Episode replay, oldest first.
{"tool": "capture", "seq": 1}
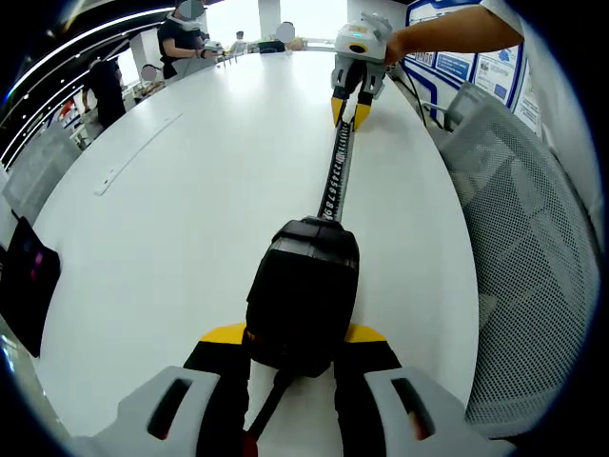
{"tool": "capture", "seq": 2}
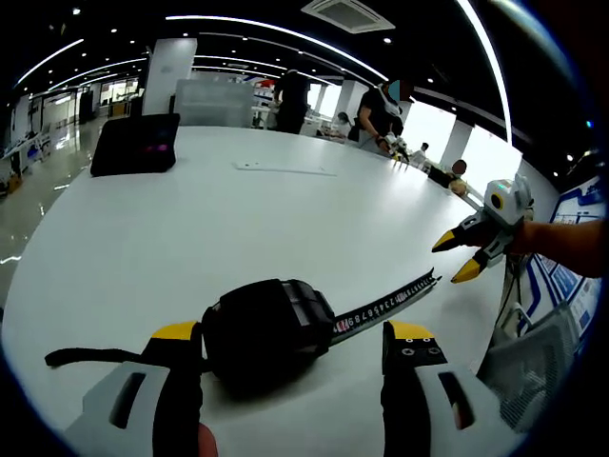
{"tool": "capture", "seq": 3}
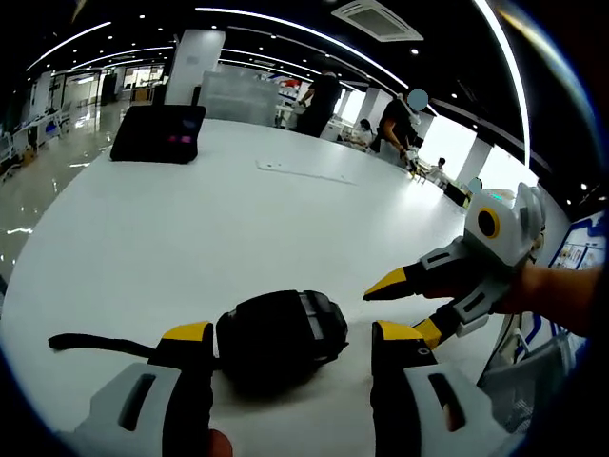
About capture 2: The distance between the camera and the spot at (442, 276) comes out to 31.1 cm.
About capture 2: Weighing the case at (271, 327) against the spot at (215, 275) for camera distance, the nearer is the case at (271, 327).
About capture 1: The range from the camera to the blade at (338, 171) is 22.7 cm.
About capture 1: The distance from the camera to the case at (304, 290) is 7.2 cm.
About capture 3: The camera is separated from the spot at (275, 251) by 26.3 cm.
